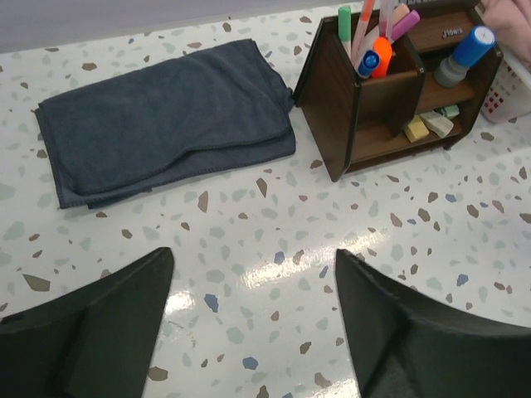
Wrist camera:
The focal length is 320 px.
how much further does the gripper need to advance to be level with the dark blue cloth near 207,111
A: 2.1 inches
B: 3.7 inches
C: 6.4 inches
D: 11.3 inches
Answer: D
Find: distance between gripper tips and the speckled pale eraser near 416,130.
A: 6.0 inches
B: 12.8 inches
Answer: B
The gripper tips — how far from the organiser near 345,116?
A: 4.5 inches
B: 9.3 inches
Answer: B
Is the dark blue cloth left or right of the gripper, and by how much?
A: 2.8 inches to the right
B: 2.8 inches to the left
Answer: B
